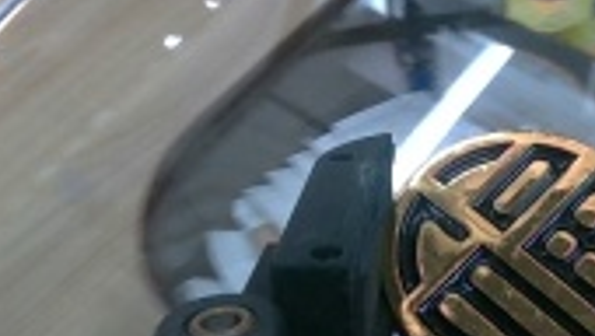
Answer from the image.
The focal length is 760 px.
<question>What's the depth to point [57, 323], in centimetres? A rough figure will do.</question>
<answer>25 centimetres</answer>
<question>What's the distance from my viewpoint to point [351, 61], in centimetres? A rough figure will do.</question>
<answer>23 centimetres</answer>
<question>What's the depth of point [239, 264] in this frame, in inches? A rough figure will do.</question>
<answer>8 inches</answer>
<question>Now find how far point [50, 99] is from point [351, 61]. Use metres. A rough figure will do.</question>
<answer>0.13 metres</answer>
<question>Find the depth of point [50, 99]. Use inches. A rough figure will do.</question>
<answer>12 inches</answer>
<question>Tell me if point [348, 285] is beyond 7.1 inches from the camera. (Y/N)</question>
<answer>N</answer>
